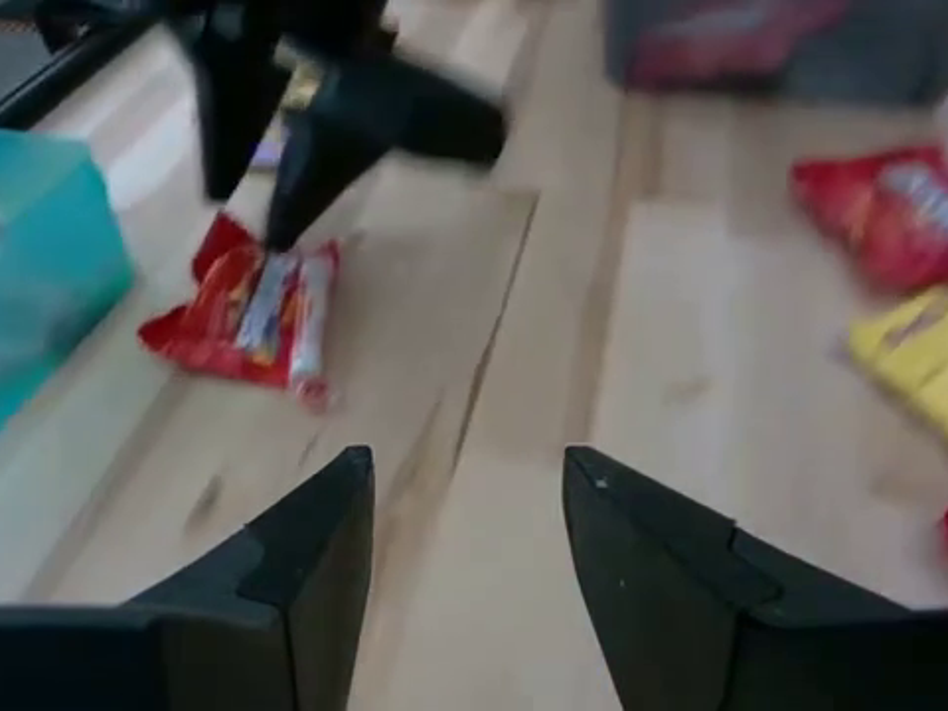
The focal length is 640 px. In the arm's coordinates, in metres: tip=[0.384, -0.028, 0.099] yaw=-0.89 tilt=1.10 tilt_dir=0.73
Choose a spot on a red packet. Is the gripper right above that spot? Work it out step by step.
Red packet: at (241, 334)
Spot straight below the gripper: (480, 667)
Offset right in the picture: about -0.091 m
Offset up in the picture: about 0.133 m
Picture right, in the arm's axes = (cos(yaw), sin(yaw)) = (cos(-0.89), sin(-0.89)) = (0.629, -0.777)
Picture up, in the arm's axes = (-sin(yaw), cos(yaw)) = (0.777, 0.629)
Move = offset right * picture right + offset up * picture up = -0.091 * (0.629, -0.777) + 0.133 * (0.777, 0.629) = (0.046, 0.154) m
New position = tip + move = (0.384, -0.028) + (0.046, 0.154) = (0.430, 0.126) m
Length of the move = sqrt(0.046^2 + 0.154^2) = 0.161 m
Lined up (within 0.02 m)? 0.161 >= 0.02, so no
